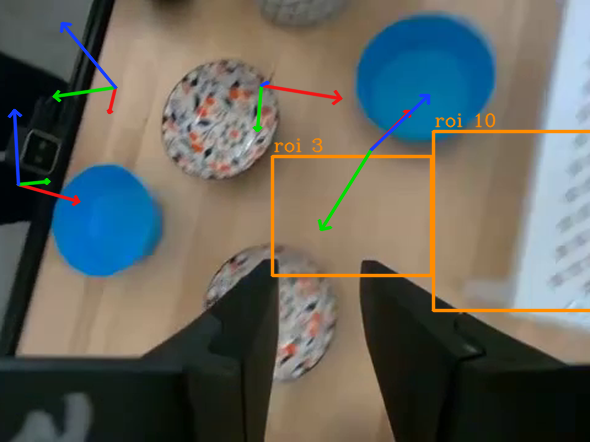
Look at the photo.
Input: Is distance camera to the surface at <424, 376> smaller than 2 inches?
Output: nope
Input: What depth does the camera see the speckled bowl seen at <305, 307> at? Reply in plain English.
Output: It's 14.5 inches away.
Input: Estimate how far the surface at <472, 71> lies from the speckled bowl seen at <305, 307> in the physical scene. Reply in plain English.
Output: Best guess: 10.9 inches.
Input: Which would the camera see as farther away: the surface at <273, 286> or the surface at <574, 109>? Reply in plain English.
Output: The surface at <574, 109>, by depth.
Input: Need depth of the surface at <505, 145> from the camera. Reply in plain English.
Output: 15.3 inches or so.
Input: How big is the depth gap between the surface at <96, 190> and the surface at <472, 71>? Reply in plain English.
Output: 2.6 inches, approximately.
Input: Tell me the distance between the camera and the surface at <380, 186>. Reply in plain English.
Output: 16.0 inches from the camera.
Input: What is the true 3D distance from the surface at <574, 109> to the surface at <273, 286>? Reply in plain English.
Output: The distance is about 9.3 inches.
